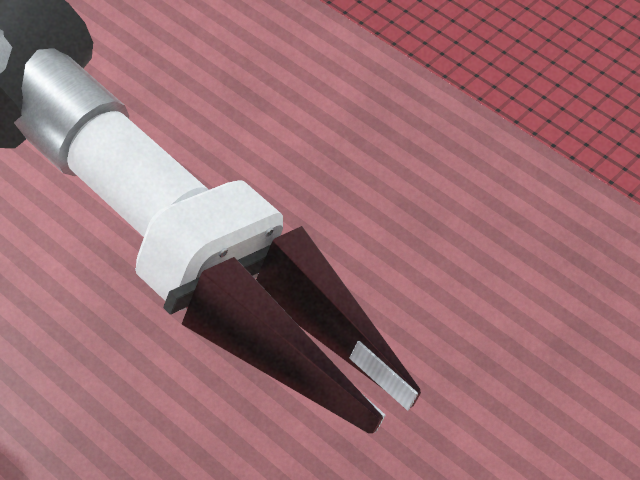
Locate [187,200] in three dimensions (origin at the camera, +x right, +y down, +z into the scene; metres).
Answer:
(-0.065, -0.019, 0.664)

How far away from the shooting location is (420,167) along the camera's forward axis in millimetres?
1086

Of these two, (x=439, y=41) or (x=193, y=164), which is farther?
(x=439, y=41)

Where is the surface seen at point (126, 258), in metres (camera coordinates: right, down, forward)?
(-0.147, 0.014, 1.028)

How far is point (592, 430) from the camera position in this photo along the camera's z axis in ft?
3.091

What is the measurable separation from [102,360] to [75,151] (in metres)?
0.309

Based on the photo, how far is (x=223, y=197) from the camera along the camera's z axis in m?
0.675

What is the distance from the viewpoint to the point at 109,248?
3.392 feet

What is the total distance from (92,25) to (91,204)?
201 millimetres

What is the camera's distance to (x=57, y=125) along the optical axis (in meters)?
0.695

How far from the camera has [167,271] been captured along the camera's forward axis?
654mm

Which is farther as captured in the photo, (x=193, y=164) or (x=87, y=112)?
(x=193, y=164)

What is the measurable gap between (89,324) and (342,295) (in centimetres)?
37.4

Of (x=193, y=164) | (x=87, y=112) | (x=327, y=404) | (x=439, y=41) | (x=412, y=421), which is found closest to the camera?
(x=327, y=404)

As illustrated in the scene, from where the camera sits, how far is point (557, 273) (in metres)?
1.024

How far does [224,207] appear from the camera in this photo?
67.0 cm

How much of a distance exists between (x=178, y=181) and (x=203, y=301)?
0.231 feet

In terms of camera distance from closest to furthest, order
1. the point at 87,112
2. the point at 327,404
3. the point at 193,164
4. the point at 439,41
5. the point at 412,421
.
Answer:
the point at 327,404
the point at 87,112
the point at 412,421
the point at 193,164
the point at 439,41

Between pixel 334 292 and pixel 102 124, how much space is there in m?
0.149

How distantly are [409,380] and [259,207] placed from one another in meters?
0.116

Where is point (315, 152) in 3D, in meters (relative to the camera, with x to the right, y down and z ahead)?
(-0.004, -0.071, 1.095)

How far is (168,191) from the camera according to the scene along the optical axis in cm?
67.3

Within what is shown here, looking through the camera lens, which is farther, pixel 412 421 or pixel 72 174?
pixel 412 421
